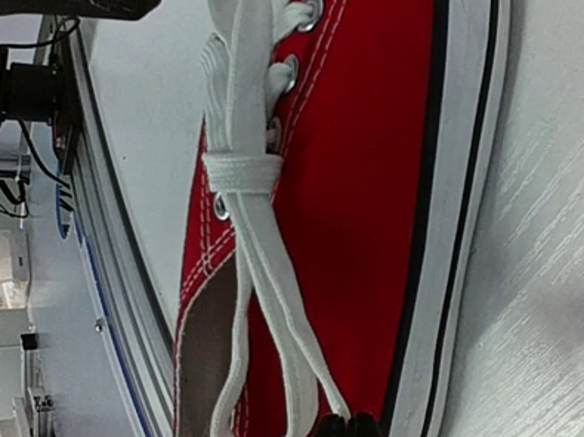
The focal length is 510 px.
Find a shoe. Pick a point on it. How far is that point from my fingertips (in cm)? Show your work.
Where the fingertips would meet: at (361, 428), depth ~ 9.4 cm
Shoe: at (355, 50), depth ~ 11.1 cm
Forward = object depth - fingertip depth = 11.1 - 9.4 = 1.7 cm
Right of the fingertips ~ -0.1 cm
Down from the fingertips ~ -7.9 cm
Total distance = sqrt(forward**2 + right**2 + down**2) = sqrt(1.7**2 + (-0.1)**2 + (-7.9)**2) = 8.1 cm
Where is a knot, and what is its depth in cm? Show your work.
Location: (231, 173)
Edge pixels: (207, 173), (280, 173)
Span in pixels = 280 - 207 = 73 px
Physical span ~ 1.6 cm
Distance from the camera = focal length * physical span / span in pixels = 510 * 1.6 / 73 = 11.2 cm
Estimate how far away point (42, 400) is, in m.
0.625
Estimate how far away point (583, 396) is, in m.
0.108
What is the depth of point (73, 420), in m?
0.504
